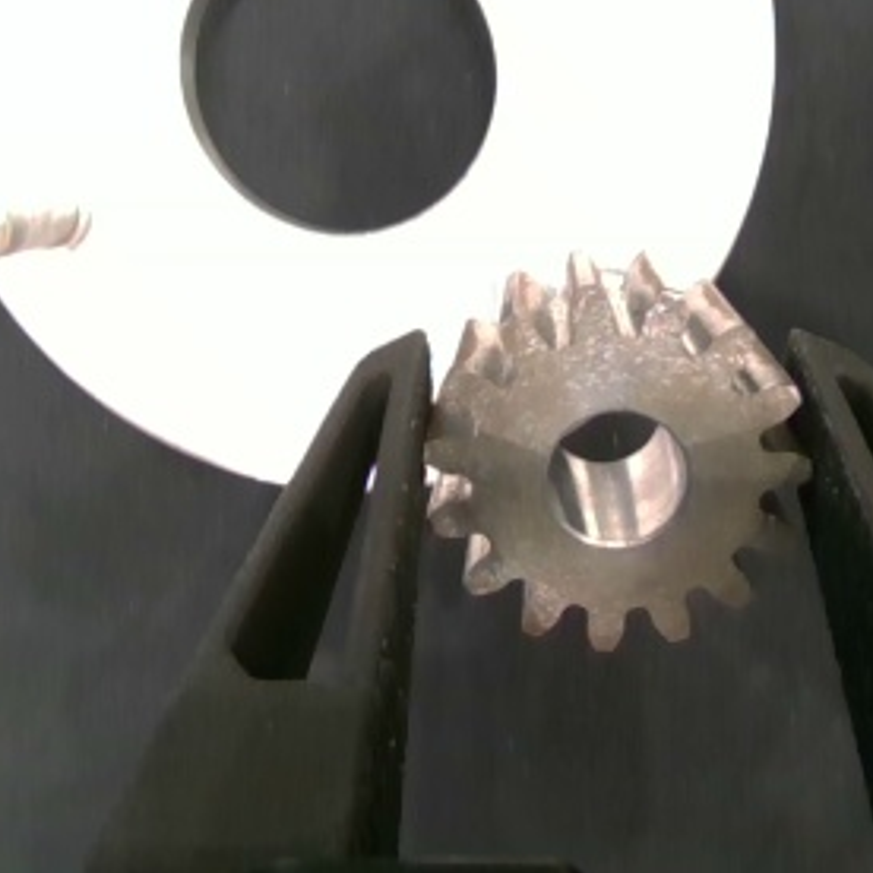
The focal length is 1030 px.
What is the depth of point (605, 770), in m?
0.204
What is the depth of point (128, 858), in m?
0.065
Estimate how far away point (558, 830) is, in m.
0.208
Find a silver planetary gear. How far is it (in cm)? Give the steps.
Location: (618, 396)
Endpoints: (529, 632), (689, 288)
Size in pixels = sqrt((689 - 529)**2 + (632 - 288)**2) = 379 px
Actual size ~ 4.2 cm
Distance from the camera = focal length * actual size / size in pixels = 1030 * 4.2 / 379 = 11.4 cm
